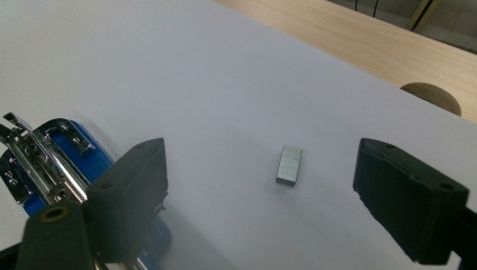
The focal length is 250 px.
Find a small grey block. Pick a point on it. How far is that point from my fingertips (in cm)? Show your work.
Where the fingertips would meet: pixel (257, 148), depth ≈ 11.2 cm
Small grey block: pixel (287, 174), depth ≈ 15.6 cm
Forward = object depth - fingertip depth = 15.6 - 11.2 = 4.4 cm
Right of the fingertips ≈ 2.3 cm
Down from the fingertips ≈ 1.9 cm
Distance = sqrt(forward^2 + right^2 + down^2) = sqrt(4.4^2 + 2.3^2 + 1.9^2) = 5.3 cm
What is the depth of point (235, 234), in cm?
14.6
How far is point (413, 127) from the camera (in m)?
0.173
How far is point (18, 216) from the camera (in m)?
0.162
